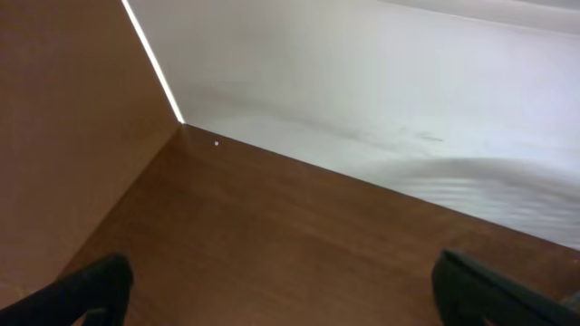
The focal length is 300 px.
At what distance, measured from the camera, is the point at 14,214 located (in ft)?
1.413

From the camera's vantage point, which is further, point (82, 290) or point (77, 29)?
point (77, 29)

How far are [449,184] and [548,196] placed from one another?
5.50 inches

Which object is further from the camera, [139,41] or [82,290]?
[139,41]

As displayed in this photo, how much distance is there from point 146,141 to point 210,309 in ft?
1.217

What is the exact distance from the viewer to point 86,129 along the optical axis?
49.5cm

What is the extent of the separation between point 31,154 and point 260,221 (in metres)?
0.374

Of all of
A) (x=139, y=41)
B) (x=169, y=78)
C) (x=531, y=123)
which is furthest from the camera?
(x=169, y=78)

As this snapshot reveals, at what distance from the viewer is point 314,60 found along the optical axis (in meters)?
0.438

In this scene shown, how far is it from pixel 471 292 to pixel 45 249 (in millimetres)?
627

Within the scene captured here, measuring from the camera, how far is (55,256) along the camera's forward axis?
1.674ft

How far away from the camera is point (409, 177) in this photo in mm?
553

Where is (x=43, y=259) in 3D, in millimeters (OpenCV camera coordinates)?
(-418, 161, 491)

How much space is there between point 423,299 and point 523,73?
362 millimetres

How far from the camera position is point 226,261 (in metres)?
0.527

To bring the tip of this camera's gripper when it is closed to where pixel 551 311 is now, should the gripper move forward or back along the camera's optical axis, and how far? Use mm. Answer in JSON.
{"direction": "back", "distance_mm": 37}

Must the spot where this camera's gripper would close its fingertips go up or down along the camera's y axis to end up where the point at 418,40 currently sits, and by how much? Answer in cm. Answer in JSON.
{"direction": "up", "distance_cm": 18.4}

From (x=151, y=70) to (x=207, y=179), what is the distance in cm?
24.8

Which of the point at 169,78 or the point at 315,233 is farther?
the point at 169,78

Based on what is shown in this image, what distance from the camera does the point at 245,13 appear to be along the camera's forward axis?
421mm

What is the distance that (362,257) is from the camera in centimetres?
52.5

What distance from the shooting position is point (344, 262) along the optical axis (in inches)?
20.54

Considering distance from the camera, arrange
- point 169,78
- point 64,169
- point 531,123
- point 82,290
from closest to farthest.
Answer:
point 82,290 → point 531,123 → point 64,169 → point 169,78

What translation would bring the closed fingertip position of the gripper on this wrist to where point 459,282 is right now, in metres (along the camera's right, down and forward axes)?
(0.048, -0.001, -0.014)

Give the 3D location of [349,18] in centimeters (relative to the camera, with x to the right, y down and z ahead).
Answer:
(7.3, -18.3, 36.9)

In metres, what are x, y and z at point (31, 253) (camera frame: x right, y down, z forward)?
(-0.419, 0.144, 0.470)

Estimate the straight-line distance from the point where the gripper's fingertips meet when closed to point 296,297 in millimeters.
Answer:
437
